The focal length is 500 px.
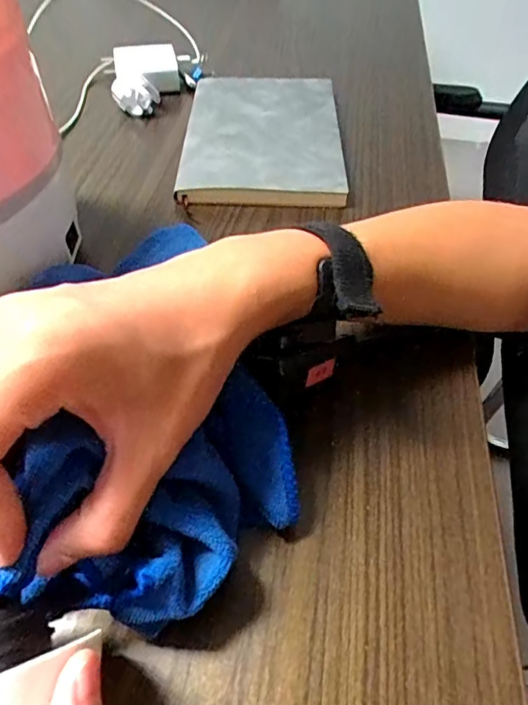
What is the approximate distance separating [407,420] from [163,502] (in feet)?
0.52

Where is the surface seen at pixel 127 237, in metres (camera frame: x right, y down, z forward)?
(-0.108, -0.091, 0.397)

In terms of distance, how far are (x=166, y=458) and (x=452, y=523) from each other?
15.7 centimetres

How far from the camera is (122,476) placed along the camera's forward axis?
0.598ft

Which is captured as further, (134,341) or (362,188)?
(362,188)

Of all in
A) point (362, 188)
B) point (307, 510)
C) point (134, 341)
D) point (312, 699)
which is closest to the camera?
point (134, 341)

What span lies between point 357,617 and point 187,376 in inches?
5.43

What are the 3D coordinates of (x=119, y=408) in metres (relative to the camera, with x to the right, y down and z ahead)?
(-0.052, 0.020, 0.179)

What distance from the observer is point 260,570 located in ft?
0.80

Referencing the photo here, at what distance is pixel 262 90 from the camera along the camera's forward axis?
51.5cm

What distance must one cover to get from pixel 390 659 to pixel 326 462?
96 millimetres

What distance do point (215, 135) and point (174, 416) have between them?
14.09 inches

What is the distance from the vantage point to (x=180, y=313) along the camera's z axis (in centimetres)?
19.3

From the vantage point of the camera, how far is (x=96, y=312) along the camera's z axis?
0.17 meters

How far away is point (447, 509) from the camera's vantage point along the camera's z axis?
0.862 ft

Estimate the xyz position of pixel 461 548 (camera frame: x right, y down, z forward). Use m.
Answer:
(0.098, 0.098, 0.250)

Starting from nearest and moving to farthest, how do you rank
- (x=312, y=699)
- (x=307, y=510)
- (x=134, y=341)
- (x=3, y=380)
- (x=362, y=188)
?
(x=3, y=380) → (x=134, y=341) → (x=312, y=699) → (x=307, y=510) → (x=362, y=188)

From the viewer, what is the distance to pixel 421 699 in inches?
8.27

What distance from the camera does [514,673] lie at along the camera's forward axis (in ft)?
0.71

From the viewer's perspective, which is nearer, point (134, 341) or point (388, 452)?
point (134, 341)

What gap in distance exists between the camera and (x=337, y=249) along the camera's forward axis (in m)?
0.24

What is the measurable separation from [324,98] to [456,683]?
49.7cm

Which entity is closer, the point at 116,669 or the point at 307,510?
the point at 116,669
